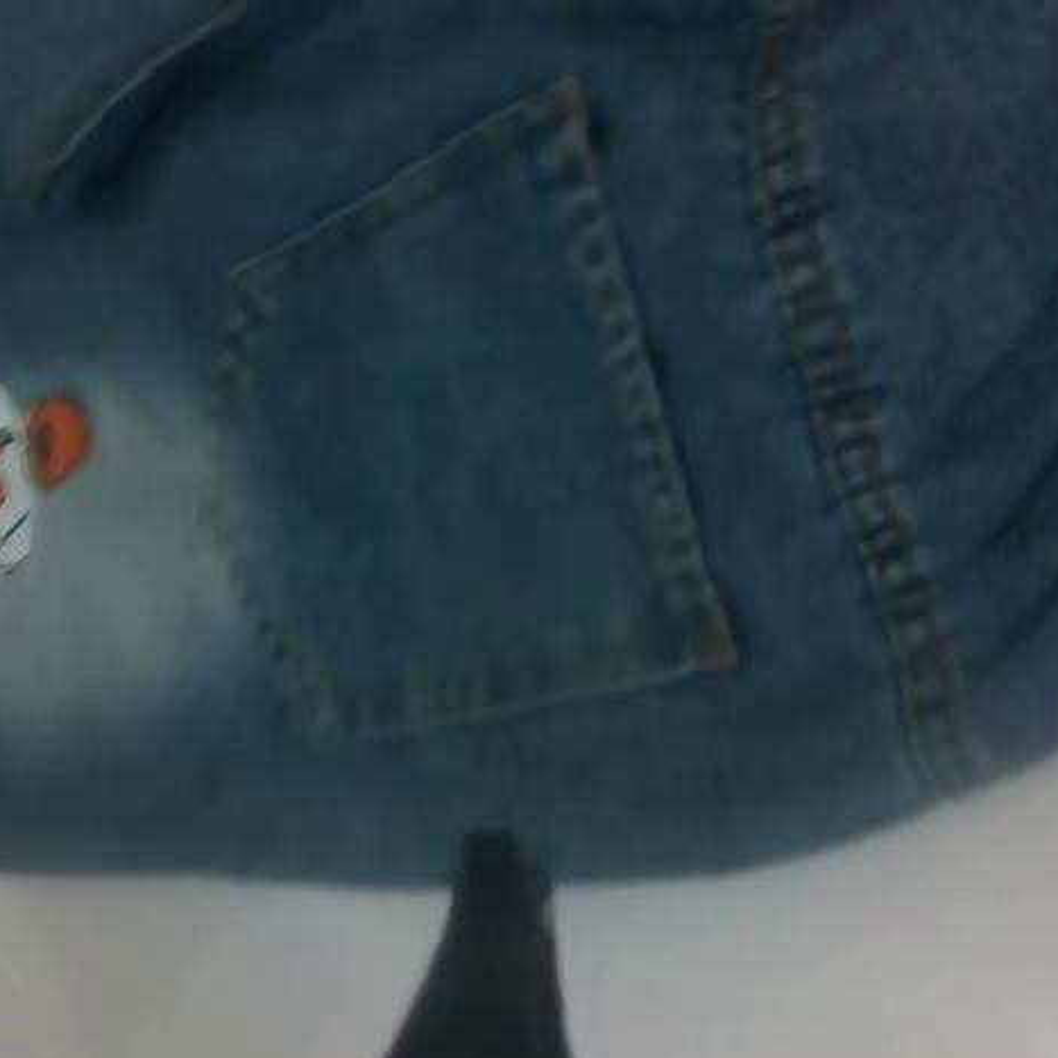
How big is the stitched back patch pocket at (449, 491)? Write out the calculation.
Physical span ≈ 12.2 cm
Edges: (367, 197), (511, 711)
Apparent span = sqrt((511 - 367)^2 + (711 - 197)^2) = 534 px
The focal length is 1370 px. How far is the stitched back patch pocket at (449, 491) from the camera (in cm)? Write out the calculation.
Distance = focal length * physical span / apparent span = 1370 * 12.2 / 534 = 31.3 cm
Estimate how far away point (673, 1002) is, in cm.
28.7
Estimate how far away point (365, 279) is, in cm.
31.9
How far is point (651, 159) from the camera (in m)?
0.274
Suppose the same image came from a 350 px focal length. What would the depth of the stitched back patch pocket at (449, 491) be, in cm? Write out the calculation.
Distance = focal length * physical span / apparent span = 350 * 12.2 / 534 = 8.0 cm
